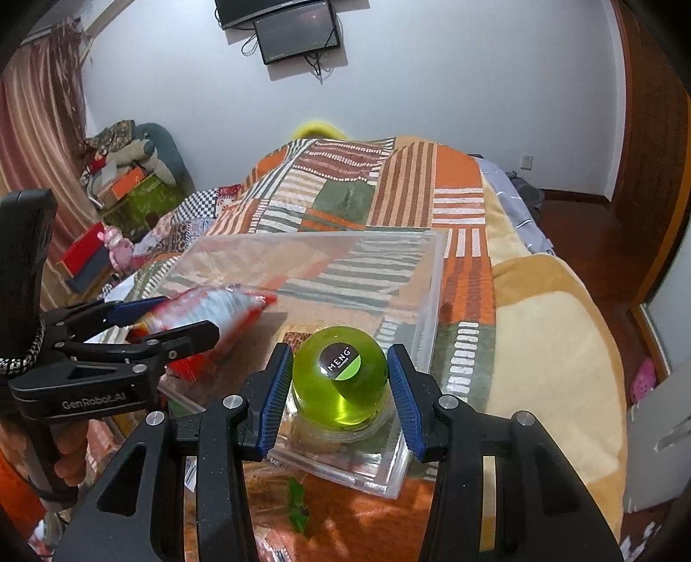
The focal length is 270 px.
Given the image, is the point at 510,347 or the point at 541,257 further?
the point at 541,257

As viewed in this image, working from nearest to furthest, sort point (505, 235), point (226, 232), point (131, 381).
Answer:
point (131, 381) < point (505, 235) < point (226, 232)

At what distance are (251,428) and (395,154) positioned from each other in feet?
2.044

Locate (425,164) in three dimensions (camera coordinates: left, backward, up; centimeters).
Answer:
(-19.2, -51.9, 26.7)

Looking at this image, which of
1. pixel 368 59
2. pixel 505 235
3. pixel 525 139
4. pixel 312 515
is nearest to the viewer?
pixel 312 515

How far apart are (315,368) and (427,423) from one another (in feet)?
0.178

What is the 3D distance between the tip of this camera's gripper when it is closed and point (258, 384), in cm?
5.1

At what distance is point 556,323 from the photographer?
159 millimetres

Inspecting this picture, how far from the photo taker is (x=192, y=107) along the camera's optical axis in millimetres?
1162

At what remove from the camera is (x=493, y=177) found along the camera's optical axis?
473mm

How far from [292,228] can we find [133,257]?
0.834 metres

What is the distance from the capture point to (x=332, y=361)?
0.344 feet

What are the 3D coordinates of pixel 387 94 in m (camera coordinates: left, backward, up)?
(-0.258, -1.099, 0.996)

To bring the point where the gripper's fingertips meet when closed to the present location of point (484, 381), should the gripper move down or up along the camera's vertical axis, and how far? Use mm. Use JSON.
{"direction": "down", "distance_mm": 28}

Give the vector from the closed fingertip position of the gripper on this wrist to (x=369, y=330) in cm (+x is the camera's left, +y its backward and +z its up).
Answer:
(-2.7, -9.6, 0.0)

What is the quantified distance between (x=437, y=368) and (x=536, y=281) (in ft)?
0.425

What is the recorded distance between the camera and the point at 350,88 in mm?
1097

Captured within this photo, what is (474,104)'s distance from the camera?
104.3 cm

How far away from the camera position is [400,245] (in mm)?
190

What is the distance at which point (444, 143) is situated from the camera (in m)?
1.253

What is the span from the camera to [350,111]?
46.98 inches

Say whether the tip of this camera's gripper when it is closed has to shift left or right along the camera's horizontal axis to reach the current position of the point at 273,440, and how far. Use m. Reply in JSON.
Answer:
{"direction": "left", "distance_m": 0.021}

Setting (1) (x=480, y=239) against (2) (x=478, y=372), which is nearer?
(2) (x=478, y=372)

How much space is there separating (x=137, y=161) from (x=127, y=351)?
1.756 m

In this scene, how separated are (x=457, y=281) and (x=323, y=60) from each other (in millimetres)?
1369

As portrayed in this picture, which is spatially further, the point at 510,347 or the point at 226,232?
the point at 226,232

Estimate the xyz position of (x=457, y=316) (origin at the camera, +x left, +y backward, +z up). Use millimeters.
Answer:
(-98, -202, -24)
